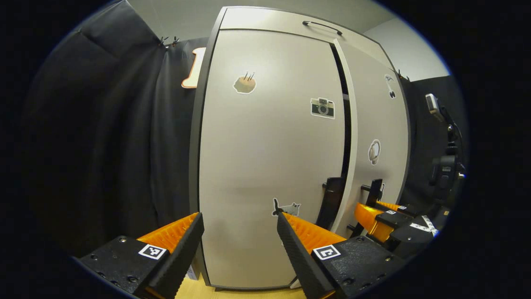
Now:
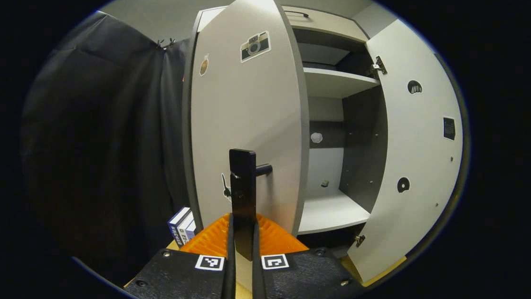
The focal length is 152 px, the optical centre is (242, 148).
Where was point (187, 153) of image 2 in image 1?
[197, 181]
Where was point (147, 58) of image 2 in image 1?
[147, 54]
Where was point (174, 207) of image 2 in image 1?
[160, 221]
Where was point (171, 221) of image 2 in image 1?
hidden
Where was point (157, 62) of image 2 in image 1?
[157, 60]
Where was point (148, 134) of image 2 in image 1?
[137, 140]
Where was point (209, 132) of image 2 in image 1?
[240, 163]
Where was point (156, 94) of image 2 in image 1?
[150, 95]
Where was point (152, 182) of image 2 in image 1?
[137, 193]
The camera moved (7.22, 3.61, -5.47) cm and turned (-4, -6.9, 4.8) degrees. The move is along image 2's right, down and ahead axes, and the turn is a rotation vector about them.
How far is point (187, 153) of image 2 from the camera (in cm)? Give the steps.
Same point in image 1: (197, 181)
Lens distortion: too large to triangulate
Depth ≈ 30.0 cm
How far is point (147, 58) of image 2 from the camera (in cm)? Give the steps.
Same point in image 1: (147, 54)
Lens distortion: too large to triangulate
Depth ≈ 58.4 cm
